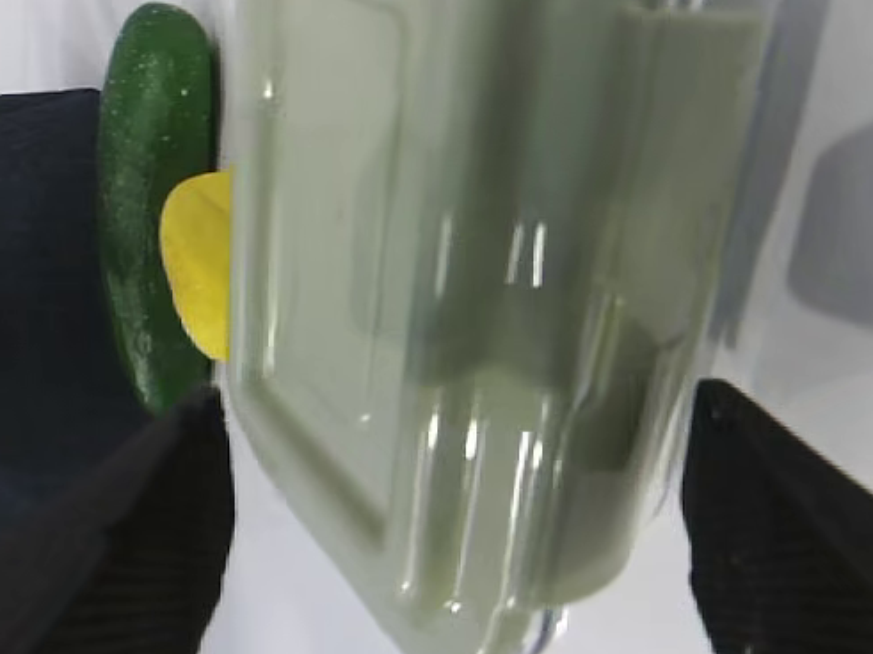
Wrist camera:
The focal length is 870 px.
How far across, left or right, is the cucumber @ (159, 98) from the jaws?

That's 9.9 centimeters to the left.

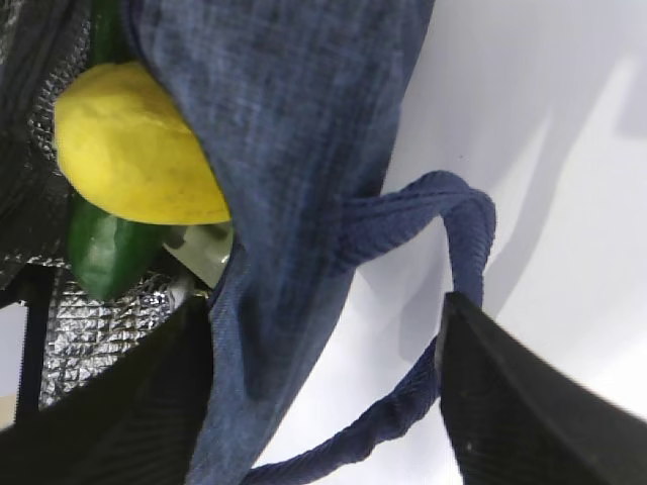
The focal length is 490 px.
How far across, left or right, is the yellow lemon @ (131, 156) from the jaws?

That's 4.9 centimeters to the left.

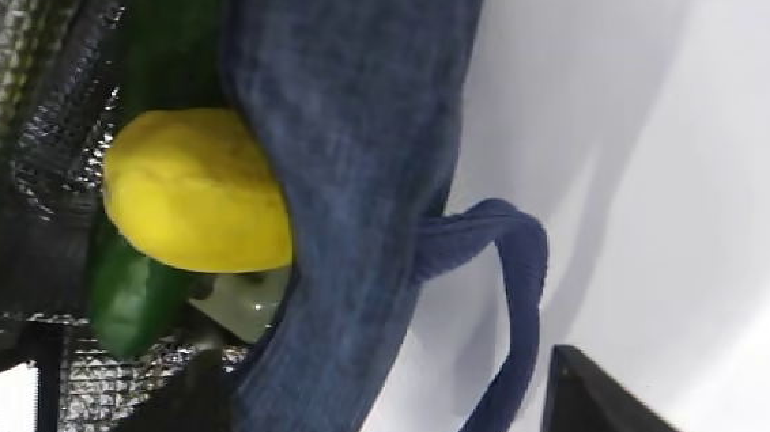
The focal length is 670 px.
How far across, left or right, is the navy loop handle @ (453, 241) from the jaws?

That's 1.6 centimeters to the right.

